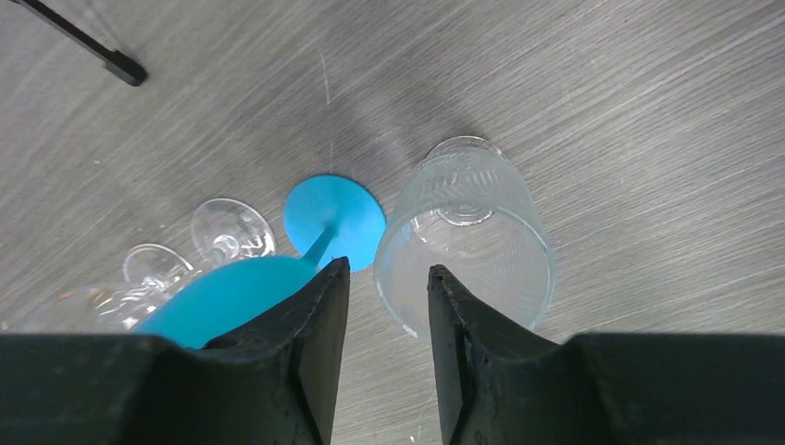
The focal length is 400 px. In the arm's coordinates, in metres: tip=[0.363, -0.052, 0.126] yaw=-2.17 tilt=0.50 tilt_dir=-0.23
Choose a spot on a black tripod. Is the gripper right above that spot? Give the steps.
Black tripod: pixel (121, 65)
Going straight down, the gripper lands at: (425, 177)
Error right in the picture ≈ -0.189 m
Error up in the picture ≈ 0.065 m
Picture right, in the arm's axes = (cos(yaw), sin(yaw)) = (cos(-2.17), sin(-2.17)) = (-0.564, -0.826)
Picture up, in the arm's axes = (-sin(yaw), cos(yaw)) = (0.826, -0.564)
Move = error right × picture right + error up × picture up = -0.189 × (-0.564, -0.826) + 0.065 × (0.826, -0.564) = (0.160, 0.119) m
New position = tip + move = (0.363, -0.052) + (0.160, 0.119) = (0.523, 0.067) m
Length of the move = √(0.160² + 0.119²) = 0.199 m
Lined up (within 0.02 m)? 0.199 ≥ 0.02, so no
